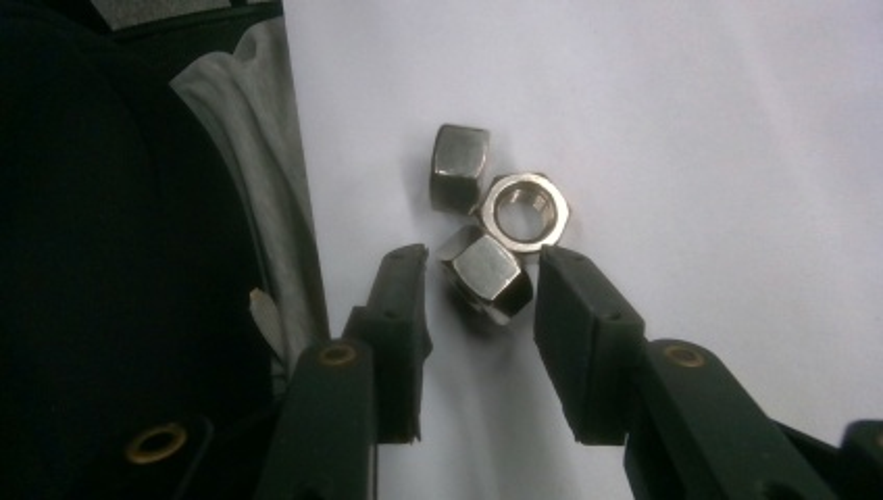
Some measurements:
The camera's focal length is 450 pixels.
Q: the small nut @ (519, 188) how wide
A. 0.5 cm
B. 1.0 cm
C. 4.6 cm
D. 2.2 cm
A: D. 2.2 cm
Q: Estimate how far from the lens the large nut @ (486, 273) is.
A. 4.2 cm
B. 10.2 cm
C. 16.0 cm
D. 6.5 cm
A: B. 10.2 cm
